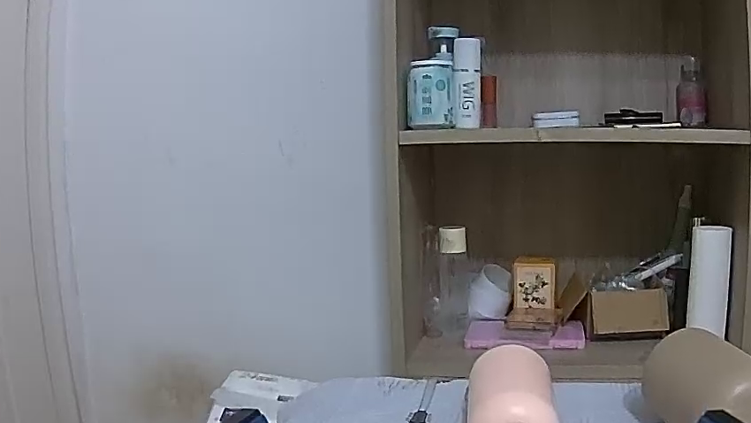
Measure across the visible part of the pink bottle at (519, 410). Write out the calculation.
True span: about 5.6 cm
Opposite edges: (467, 410), (555, 410)
Span in the image = 555 - 467 = 88 px
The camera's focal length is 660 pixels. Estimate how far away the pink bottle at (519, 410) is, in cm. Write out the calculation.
Distance = focal length * true span / span in the image = 660 * 5.6 / 88 = 42.0 cm
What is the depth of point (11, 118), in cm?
110.0
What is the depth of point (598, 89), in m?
1.07
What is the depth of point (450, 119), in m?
0.86
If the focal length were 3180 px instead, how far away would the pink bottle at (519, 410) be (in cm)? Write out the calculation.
Distance = focal length * true span / span in the image = 3180 * 5.6 / 88 = 202.4 cm
